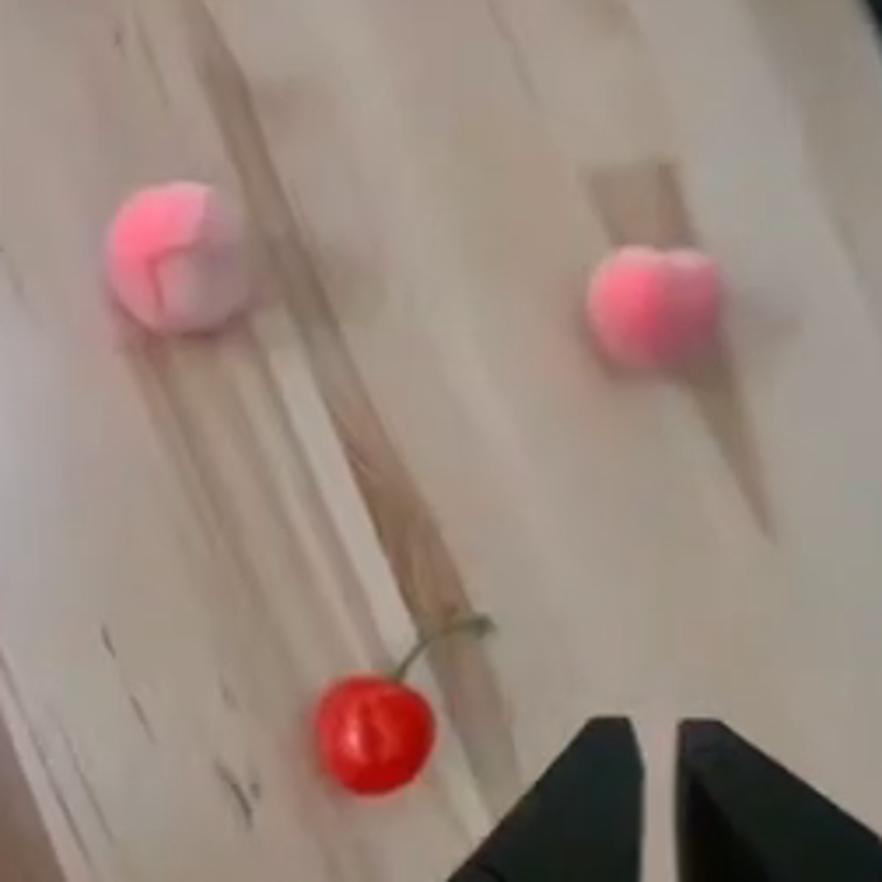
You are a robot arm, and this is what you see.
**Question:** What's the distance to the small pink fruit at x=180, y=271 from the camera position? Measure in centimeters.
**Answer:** About 23.7 centimeters

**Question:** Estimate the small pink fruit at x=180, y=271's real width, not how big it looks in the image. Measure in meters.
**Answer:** About 0.029 meters

